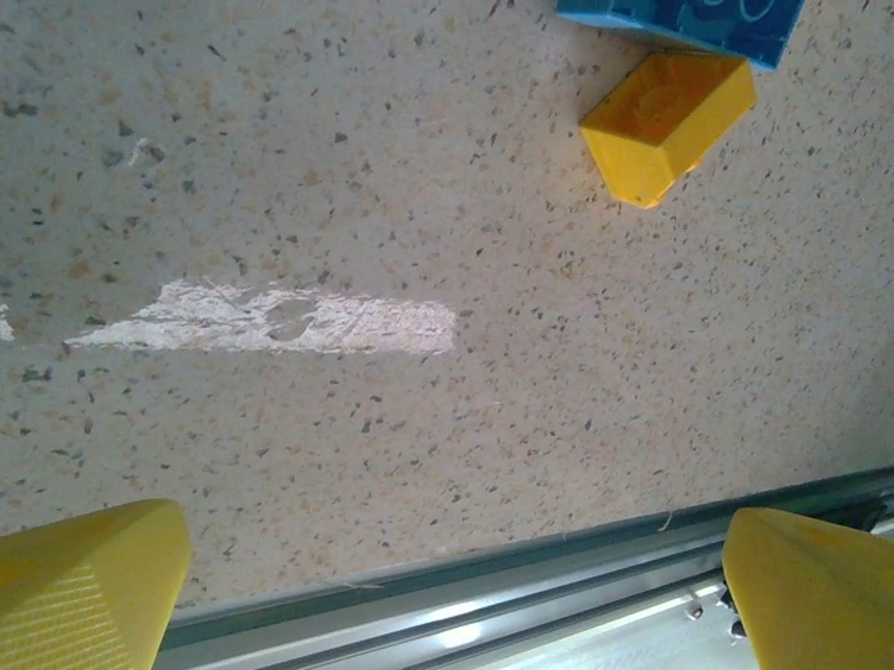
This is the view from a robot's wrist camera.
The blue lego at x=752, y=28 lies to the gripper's right.
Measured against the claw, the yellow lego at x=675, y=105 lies right.
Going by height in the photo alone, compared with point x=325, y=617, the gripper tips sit higher.
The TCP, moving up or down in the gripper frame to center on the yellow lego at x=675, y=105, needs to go 6 cm up.
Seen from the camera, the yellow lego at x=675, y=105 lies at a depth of 14 cm.
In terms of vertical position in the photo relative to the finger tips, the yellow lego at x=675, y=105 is further up.
